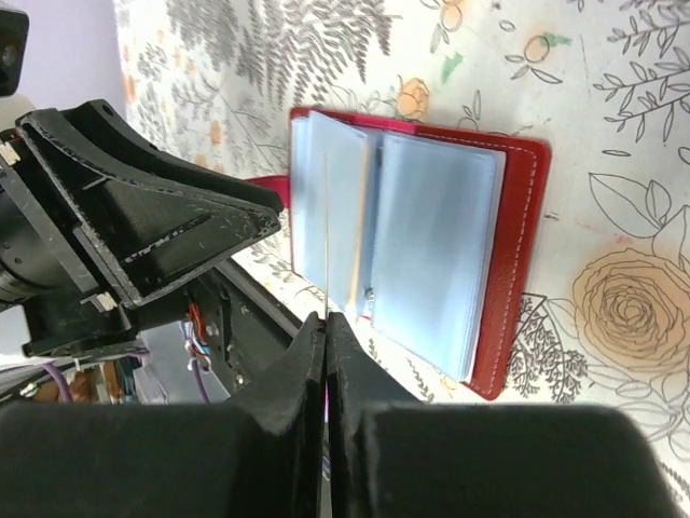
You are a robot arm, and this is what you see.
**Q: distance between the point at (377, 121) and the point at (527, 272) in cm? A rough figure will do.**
9

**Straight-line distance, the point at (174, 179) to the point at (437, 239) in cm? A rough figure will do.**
14

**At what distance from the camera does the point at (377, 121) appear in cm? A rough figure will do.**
21

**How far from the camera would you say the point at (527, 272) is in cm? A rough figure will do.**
17

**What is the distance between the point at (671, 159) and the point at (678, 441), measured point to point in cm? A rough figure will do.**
8

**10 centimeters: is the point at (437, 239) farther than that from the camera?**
yes

